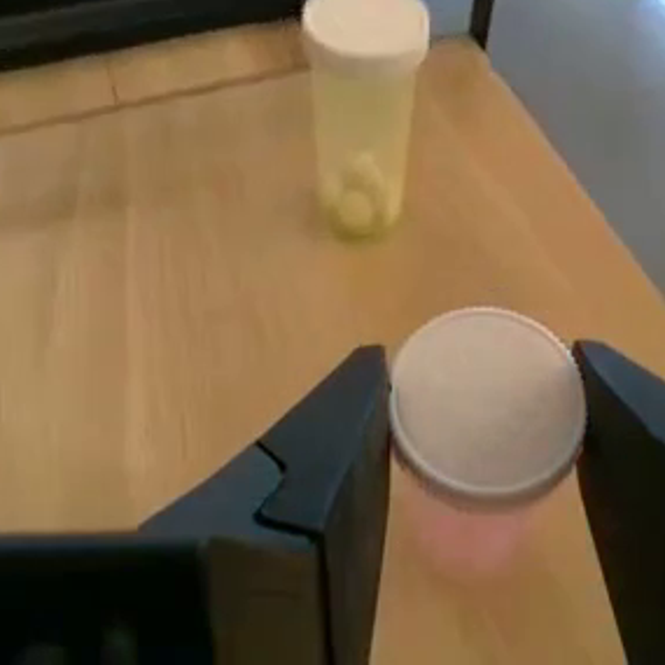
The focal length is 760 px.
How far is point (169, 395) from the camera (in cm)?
17.0
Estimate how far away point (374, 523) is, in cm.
8.5
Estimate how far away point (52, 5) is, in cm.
47.9
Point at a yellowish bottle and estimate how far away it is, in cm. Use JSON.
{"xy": [365, 19], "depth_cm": 16.2}
